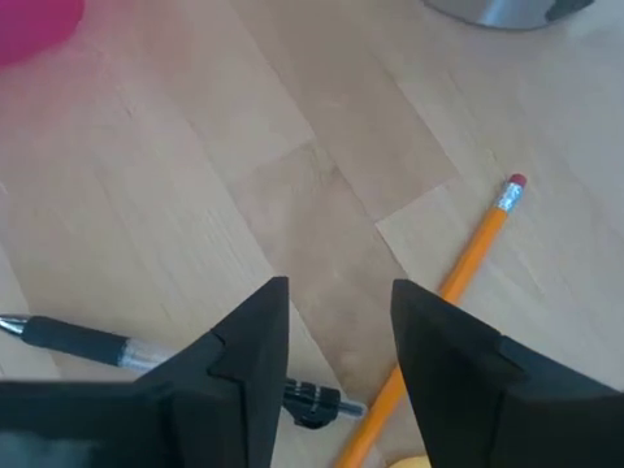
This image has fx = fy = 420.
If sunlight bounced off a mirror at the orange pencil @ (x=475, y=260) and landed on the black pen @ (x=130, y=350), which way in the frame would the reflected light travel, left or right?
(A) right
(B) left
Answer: B
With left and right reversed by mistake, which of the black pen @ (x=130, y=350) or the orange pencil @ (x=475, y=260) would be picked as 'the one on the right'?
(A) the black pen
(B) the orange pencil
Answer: A
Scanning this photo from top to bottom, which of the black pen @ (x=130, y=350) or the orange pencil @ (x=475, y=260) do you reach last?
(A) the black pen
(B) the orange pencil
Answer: A
